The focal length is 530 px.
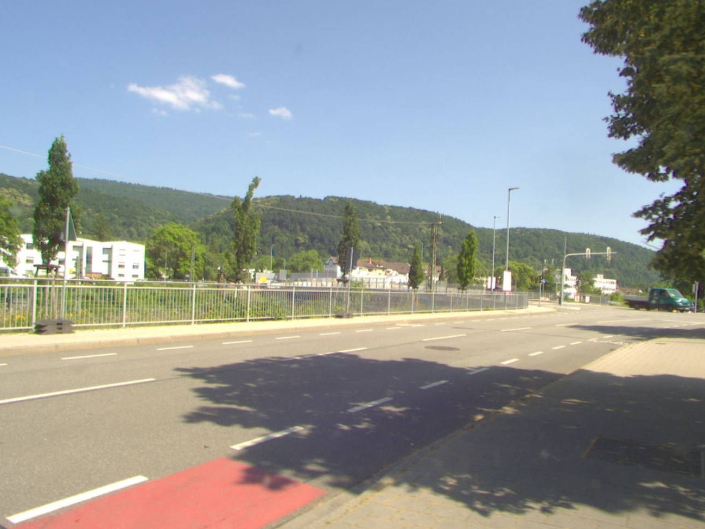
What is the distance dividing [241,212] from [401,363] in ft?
40.3

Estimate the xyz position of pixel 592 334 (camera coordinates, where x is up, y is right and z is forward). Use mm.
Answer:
(-2600, 9299, 20659)

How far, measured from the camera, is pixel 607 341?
17.9 m

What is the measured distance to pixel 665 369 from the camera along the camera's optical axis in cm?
1056

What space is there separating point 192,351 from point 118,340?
283 cm

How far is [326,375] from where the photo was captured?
29.0 feet

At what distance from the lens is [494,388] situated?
8.51 meters

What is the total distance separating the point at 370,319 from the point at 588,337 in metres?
8.44

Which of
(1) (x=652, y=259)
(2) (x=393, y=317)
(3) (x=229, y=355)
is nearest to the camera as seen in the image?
(1) (x=652, y=259)

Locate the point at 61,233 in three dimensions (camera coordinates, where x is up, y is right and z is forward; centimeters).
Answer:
(82, -818, 1493)

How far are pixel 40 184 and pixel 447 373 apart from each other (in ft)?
41.2

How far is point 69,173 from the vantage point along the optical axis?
49.3 ft

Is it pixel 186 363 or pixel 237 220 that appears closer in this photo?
pixel 186 363

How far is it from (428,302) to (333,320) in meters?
11.1

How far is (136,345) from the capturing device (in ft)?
38.7

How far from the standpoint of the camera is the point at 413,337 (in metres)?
15.9

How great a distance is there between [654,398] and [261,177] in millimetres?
16837

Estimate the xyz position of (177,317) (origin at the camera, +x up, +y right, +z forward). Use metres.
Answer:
(-1.62, -5.50, 16.59)

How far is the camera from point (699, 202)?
16.0 feet

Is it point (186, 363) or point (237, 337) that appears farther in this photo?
point (237, 337)

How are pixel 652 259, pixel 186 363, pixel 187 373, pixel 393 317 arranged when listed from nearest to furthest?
pixel 652 259 < pixel 187 373 < pixel 186 363 < pixel 393 317

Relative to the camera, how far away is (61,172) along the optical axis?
49.2ft

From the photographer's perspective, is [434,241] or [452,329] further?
[434,241]
